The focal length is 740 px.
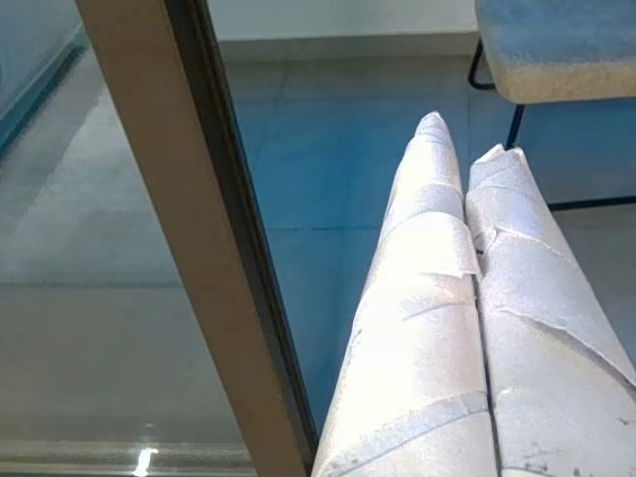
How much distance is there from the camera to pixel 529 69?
1.315 metres

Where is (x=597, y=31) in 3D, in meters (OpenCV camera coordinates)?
(0.550, -0.406, 1.371)

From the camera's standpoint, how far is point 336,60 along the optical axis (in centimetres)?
208.4

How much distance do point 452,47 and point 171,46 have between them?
161.0cm

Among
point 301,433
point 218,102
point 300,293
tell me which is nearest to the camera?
point 218,102

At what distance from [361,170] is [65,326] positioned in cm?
91.3

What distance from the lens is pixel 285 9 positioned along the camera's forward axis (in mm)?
2143

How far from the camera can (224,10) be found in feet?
7.160

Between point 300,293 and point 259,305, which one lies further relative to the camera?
point 300,293

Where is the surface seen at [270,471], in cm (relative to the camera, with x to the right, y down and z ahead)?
(-6.6, 35.1, 110.7)

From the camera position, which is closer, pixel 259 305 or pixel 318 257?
pixel 259 305

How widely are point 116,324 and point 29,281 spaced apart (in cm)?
11.3

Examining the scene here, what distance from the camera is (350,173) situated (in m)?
1.740

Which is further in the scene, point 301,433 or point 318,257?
point 318,257

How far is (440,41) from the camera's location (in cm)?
208.4

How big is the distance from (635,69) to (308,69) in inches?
40.21

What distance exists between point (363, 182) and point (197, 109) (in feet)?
3.534

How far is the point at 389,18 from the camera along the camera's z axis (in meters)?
2.099

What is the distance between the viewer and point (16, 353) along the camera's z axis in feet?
3.410

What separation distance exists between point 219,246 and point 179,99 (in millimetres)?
181

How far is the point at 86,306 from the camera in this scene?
0.931 m

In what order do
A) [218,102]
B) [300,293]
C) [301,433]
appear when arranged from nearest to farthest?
[218,102]
[301,433]
[300,293]

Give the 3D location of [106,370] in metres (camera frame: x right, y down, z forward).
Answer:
(-0.282, 0.181, 1.031)
